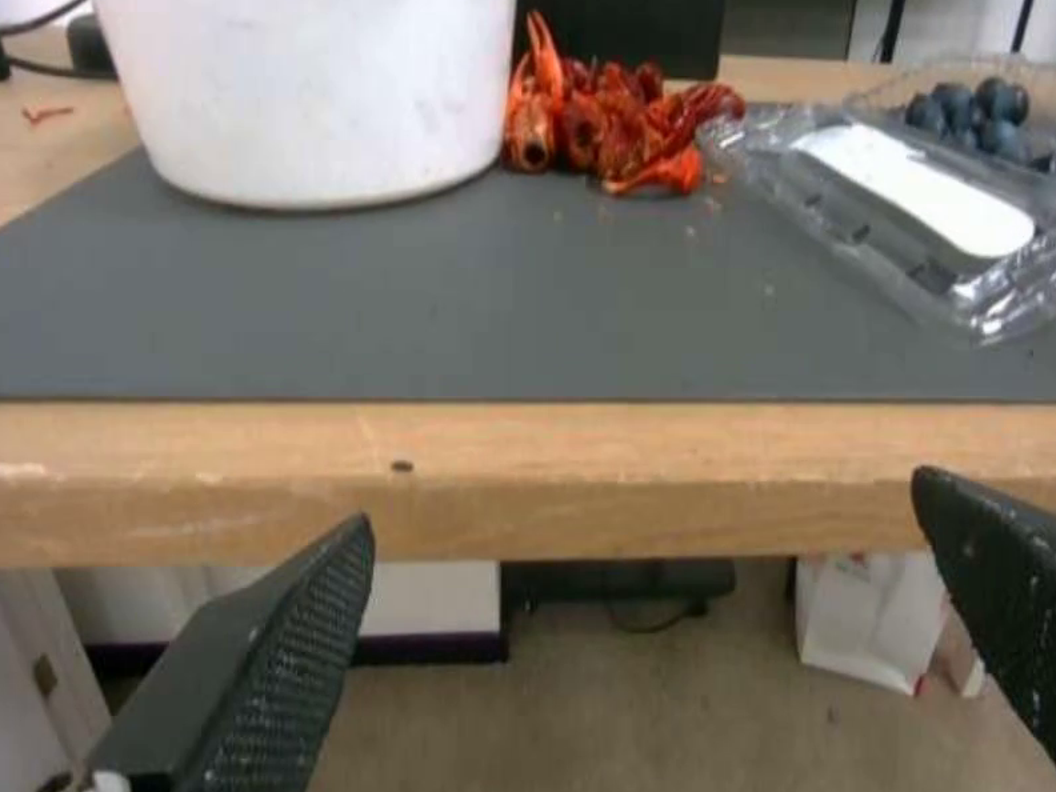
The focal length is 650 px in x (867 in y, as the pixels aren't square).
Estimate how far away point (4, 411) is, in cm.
18.8
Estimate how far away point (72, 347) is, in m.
0.212
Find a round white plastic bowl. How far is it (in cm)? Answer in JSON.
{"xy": [286, 87], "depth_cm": 27.5}
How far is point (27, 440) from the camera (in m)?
0.179
